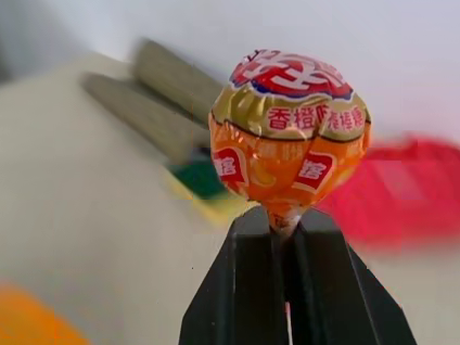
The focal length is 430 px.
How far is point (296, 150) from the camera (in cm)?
7.5
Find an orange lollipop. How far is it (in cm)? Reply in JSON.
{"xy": [290, 139], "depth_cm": 7.4}
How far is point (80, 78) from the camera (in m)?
0.799
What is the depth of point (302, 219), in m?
0.084
